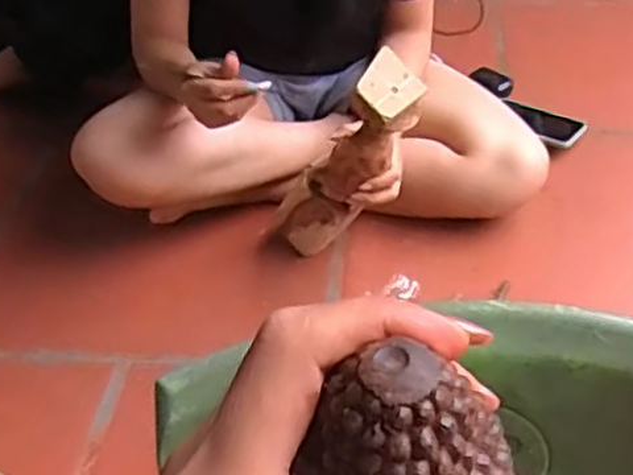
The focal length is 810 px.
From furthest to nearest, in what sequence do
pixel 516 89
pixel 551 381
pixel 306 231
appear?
pixel 516 89
pixel 306 231
pixel 551 381

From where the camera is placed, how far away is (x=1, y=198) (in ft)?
4.057

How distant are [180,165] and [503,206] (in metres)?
0.424

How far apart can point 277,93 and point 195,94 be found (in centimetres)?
30.5

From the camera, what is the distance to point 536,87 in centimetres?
145.0

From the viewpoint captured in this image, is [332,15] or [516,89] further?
[516,89]

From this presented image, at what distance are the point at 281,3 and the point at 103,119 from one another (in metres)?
0.272

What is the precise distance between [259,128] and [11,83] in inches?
21.31

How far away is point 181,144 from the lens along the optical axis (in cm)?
103.3

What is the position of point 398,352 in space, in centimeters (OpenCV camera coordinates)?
(1.7, 2.3, 16.4)

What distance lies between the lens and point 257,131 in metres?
1.076

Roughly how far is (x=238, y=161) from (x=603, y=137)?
55.9cm

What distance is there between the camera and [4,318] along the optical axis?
1084 millimetres

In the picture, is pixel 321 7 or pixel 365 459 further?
pixel 321 7

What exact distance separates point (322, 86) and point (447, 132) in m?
0.216

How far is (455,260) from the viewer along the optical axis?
3.583ft

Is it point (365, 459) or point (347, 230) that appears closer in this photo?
point (365, 459)

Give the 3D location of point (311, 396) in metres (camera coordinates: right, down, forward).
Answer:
(-0.001, 0.033, 0.169)

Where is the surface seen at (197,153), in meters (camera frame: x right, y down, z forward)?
(-0.153, -0.107, 1.049)

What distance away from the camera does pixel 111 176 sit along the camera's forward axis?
1016mm

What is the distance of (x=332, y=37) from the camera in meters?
1.094

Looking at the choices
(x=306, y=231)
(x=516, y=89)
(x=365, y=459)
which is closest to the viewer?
(x=365, y=459)

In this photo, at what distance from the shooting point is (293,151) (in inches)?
43.21
